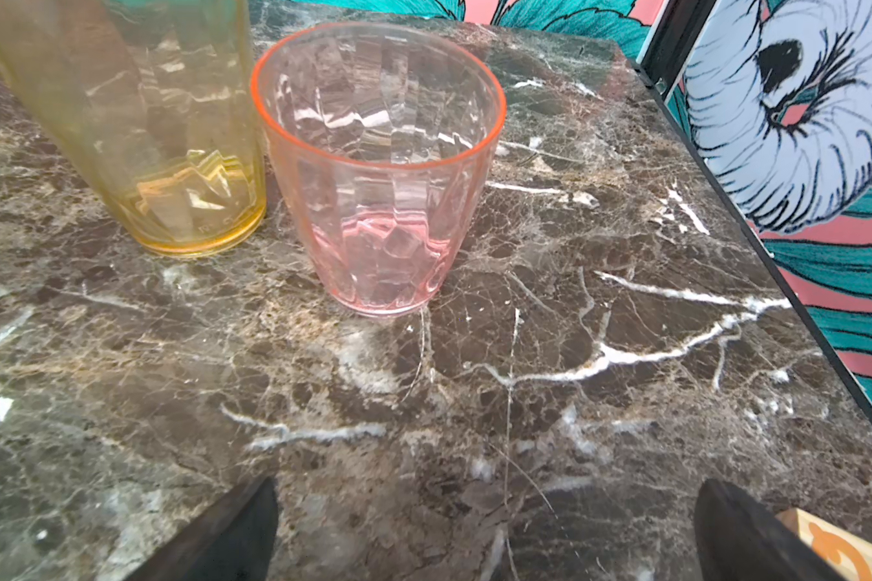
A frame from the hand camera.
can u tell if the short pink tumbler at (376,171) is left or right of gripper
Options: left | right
left
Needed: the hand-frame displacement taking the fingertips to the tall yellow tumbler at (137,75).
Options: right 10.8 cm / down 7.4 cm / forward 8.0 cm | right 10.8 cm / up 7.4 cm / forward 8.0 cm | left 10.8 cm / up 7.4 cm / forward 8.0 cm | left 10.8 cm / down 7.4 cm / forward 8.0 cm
left 10.8 cm / up 7.4 cm / forward 8.0 cm
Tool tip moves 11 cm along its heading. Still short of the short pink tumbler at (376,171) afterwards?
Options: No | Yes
No
